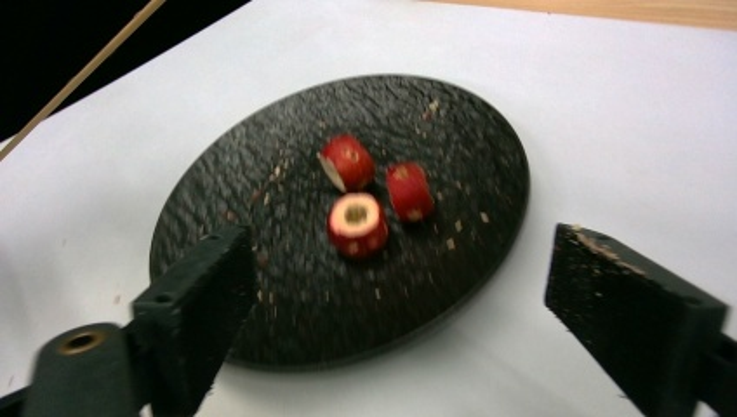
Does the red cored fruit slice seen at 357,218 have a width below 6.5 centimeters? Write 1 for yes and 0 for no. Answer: 1
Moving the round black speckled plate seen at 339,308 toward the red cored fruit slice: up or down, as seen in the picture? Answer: Up
